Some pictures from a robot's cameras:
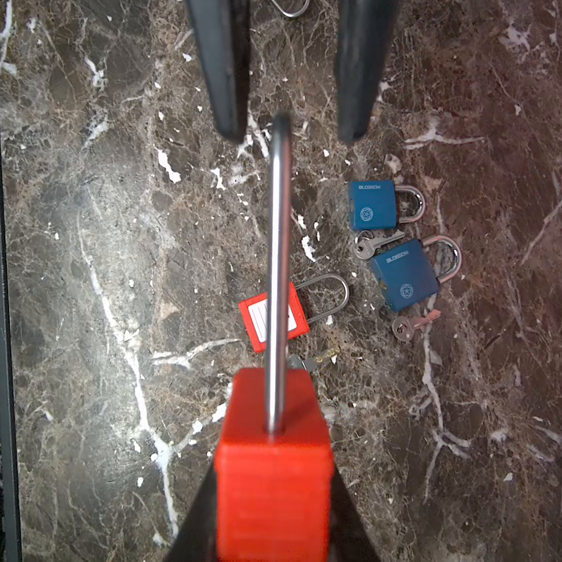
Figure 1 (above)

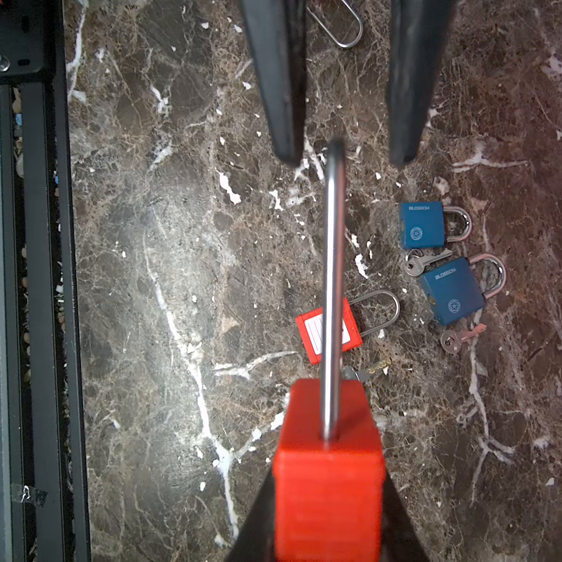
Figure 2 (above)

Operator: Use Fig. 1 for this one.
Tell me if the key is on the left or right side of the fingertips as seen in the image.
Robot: right
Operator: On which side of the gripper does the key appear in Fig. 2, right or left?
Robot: right
